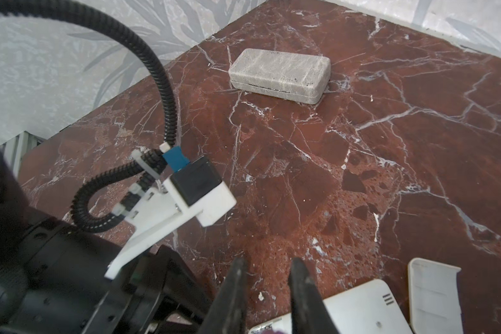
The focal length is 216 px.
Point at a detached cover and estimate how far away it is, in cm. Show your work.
Location: (434, 296)
Endpoints: (408, 297), (458, 295)
Apparent span = sqrt((458 - 408)^2 + (297 - 295)^2) = 50 px
Actual span ≈ 4.0 cm
Distance from the camera = focal length * actual span / apparent span = 216 * 4.0 / 50 = 17.3 cm
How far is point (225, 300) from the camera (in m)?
0.07
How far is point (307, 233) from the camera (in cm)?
23.2
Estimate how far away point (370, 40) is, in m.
0.38
